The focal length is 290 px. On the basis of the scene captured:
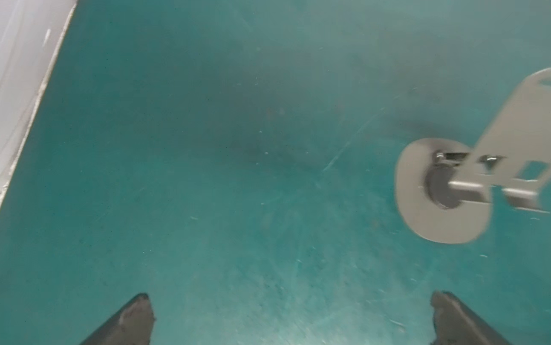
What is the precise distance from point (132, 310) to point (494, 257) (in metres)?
0.262

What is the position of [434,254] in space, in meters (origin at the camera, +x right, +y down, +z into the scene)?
(0.129, 0.061, 0.229)

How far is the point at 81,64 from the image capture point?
0.844 feet

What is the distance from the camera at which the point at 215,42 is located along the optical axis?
0.260 metres

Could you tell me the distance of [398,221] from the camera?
0.766 ft

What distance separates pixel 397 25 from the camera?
0.263 m

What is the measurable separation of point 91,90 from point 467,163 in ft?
0.969

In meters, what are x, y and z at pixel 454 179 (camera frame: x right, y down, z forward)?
(0.116, 0.004, 0.178)

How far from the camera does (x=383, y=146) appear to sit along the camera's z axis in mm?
244

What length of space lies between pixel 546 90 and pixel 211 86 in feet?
0.750

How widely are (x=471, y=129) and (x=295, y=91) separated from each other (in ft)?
0.528

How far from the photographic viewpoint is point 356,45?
260 mm

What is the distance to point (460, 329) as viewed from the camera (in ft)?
0.267

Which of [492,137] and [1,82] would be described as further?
[1,82]

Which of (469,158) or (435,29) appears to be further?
(435,29)

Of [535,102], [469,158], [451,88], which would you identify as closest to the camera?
[535,102]

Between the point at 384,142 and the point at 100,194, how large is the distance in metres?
0.237

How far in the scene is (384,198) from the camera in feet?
0.777

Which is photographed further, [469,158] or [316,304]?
[316,304]

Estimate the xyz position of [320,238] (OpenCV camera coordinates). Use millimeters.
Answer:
(37, 49, 232)

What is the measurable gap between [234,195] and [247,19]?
0.154m

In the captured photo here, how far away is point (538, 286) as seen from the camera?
0.733 feet

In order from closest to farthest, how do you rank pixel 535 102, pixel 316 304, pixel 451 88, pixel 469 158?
pixel 535 102
pixel 469 158
pixel 316 304
pixel 451 88
